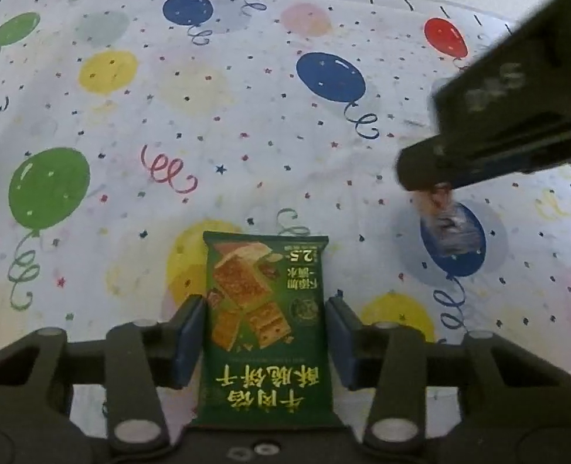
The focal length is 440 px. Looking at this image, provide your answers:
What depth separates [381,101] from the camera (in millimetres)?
253

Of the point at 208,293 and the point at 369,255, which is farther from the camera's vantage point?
the point at 369,255

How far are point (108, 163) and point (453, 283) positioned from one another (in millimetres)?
173

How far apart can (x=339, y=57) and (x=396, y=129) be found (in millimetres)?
71

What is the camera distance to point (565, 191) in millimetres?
235

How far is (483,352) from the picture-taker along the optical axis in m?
0.086

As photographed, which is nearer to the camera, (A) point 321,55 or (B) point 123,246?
(B) point 123,246

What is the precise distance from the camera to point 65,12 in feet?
0.884

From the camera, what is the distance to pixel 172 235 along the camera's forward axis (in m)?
0.183

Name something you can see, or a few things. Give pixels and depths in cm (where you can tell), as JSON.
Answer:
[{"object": "balloon-print tablecloth", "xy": [72, 110], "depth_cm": 21.7}, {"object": "candy", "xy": [445, 221]}, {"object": "green cracker packet", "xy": [267, 327], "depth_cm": 14.3}]

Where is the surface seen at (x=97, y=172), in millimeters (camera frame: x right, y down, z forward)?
(-90, -28, 195)

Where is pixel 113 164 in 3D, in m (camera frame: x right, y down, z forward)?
(-0.083, -0.032, 0.199)

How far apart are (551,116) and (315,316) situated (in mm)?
97

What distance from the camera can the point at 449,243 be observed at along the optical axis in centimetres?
20.0

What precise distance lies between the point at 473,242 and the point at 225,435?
0.175m

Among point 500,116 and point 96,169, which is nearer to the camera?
point 500,116

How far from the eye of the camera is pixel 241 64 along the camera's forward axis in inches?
10.04

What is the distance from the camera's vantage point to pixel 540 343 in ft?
0.575
